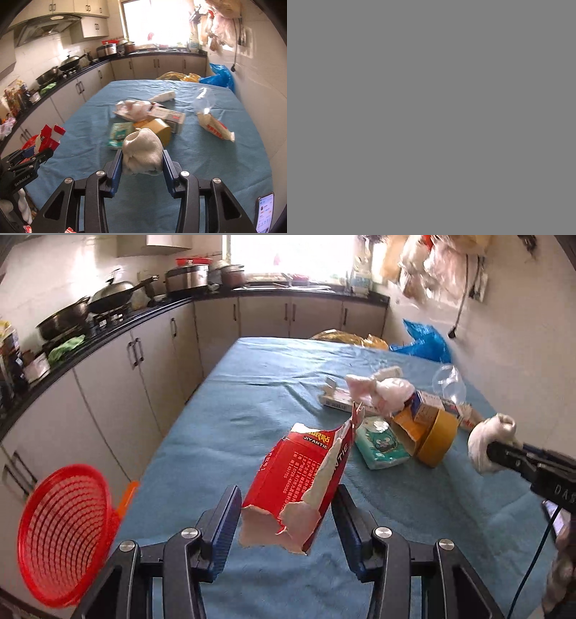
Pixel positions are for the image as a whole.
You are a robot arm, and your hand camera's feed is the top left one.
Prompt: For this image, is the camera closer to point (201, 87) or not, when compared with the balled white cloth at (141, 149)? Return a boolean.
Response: false

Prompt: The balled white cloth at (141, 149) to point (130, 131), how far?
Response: ~6.2 in

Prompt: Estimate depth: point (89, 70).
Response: ~44.8 in

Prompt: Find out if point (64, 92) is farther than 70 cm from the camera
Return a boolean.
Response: true

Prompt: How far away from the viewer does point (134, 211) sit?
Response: ~5.6 in

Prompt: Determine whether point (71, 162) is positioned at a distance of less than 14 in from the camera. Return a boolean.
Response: true

